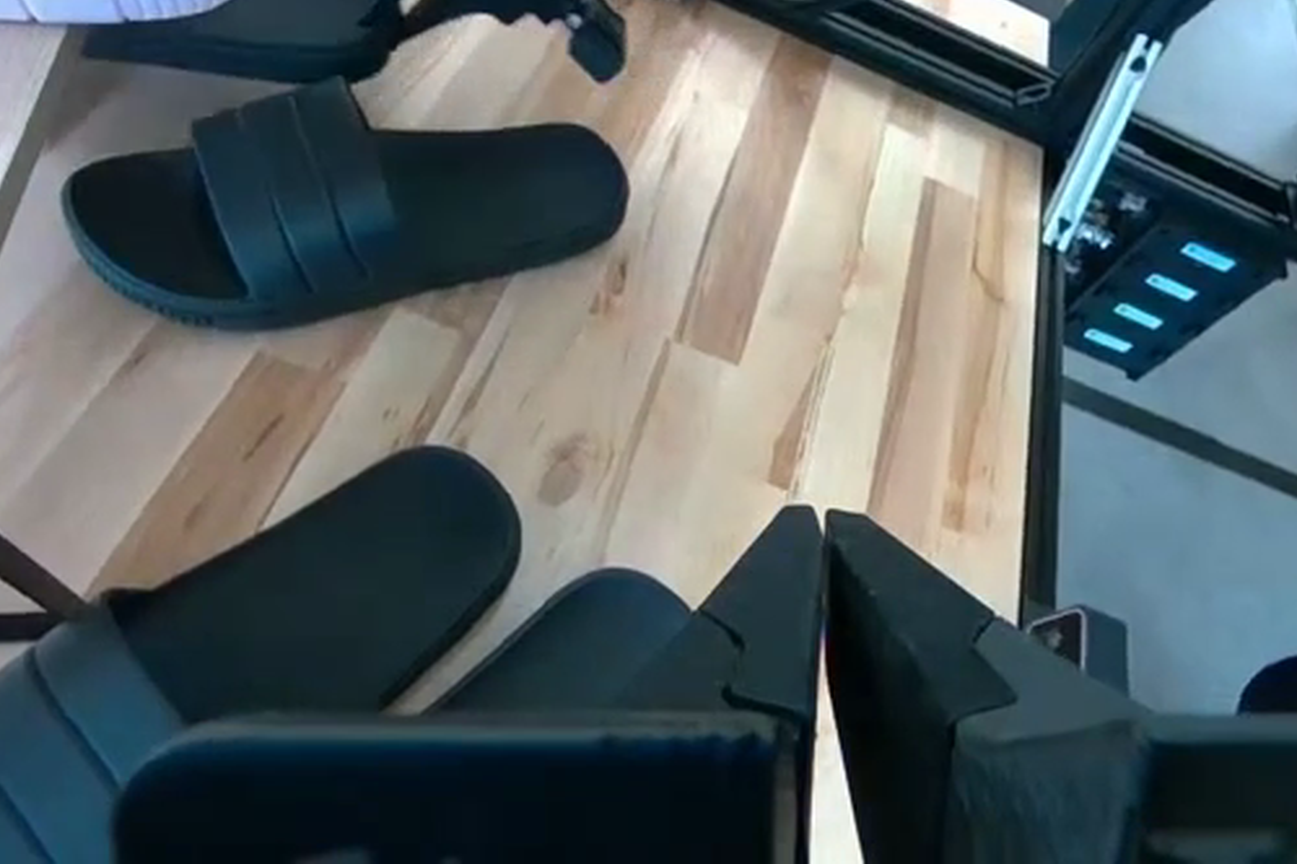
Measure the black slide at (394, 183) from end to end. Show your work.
Actual size ~ 25.2 cm
Opposite edges: (85, 258), (594, 135)
Size in the image = sqrt((594 - 85)**2 + (258 - 135)**2) = 524 px
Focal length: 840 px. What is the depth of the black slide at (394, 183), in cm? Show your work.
Depth = focal length * actual size / size in the image = 840 * 25.2 / 524 = 40.4 cm
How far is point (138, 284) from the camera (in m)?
0.364
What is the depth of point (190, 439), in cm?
36.5
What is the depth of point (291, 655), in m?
0.302
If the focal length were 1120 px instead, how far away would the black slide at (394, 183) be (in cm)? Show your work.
Depth = focal length * actual size / size in the image = 1120 * 25.2 / 524 = 53.9 cm
